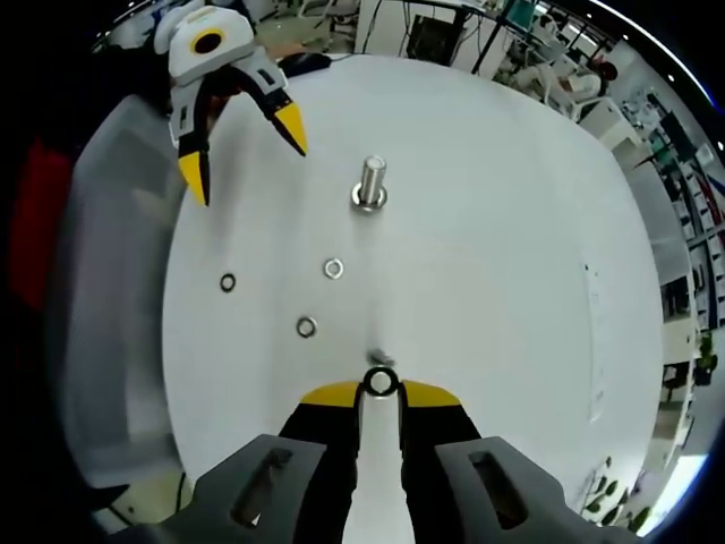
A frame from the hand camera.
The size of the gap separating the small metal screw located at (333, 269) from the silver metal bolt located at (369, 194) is 5.2 cm.
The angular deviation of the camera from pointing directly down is 16°.
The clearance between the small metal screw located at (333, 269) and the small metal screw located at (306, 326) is 4.2 cm.
